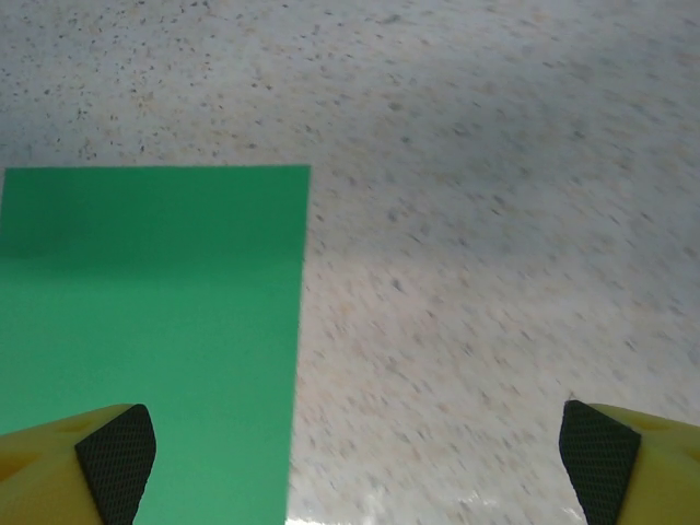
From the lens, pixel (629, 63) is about 18.2 cm away.
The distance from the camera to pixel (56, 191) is 24.2 cm.
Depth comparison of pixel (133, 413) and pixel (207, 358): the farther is pixel (207, 358).
